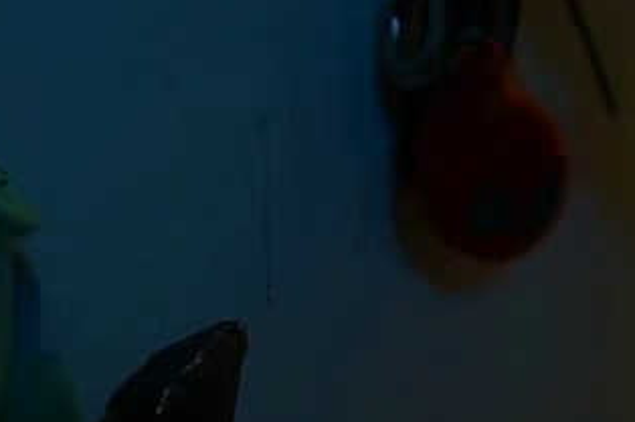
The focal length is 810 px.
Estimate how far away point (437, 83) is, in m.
0.185
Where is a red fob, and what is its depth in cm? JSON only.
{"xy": [482, 164], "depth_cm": 19.0}
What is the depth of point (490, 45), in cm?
17.8
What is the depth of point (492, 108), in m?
0.184
